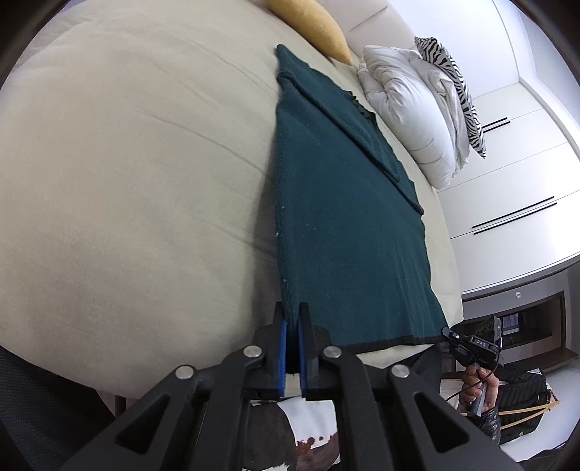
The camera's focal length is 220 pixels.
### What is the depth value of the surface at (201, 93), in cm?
The depth of the surface at (201, 93) is 13.9 cm.

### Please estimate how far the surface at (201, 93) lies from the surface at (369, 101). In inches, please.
The estimated distance from the surface at (369, 101) to the surface at (201, 93) is 29.5 in.

